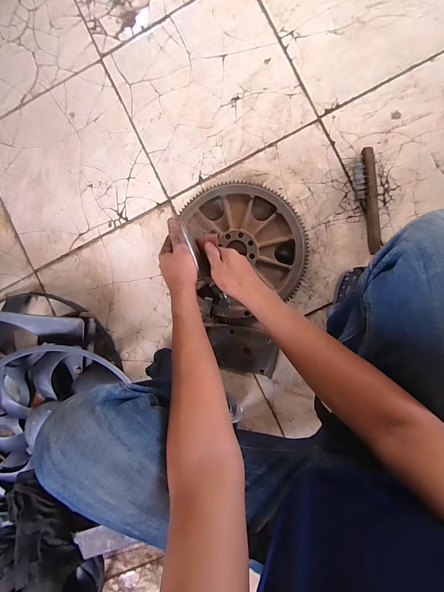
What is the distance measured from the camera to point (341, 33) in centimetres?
66.4

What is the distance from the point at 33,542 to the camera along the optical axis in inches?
24.49

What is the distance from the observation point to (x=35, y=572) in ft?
1.966

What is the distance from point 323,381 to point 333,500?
137 mm

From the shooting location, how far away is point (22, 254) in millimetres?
766

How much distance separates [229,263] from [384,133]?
54.2 centimetres

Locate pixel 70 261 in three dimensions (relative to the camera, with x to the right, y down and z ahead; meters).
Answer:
(-0.395, -0.091, 0.755)

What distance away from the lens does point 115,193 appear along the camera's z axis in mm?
738

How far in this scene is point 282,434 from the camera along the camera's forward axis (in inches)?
27.31

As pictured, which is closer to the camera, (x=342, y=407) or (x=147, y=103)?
(x=342, y=407)

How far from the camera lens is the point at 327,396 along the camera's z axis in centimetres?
34.6

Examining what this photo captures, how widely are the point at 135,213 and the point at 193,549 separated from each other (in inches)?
26.82

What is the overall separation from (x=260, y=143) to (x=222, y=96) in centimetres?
14.9

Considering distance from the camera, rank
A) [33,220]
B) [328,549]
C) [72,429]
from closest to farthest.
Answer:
[72,429] → [328,549] → [33,220]

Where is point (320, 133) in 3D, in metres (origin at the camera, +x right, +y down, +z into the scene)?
(0.231, -0.383, 0.682)

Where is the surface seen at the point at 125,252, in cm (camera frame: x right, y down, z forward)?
(-24.6, -11.1, 73.6)

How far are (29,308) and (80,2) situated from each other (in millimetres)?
790

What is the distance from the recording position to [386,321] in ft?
1.010

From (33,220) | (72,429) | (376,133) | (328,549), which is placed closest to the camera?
(72,429)

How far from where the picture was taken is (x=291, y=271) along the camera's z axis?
2.125 feet

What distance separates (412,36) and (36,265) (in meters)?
1.053

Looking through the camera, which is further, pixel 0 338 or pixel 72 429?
pixel 0 338

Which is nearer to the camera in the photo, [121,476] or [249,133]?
[121,476]
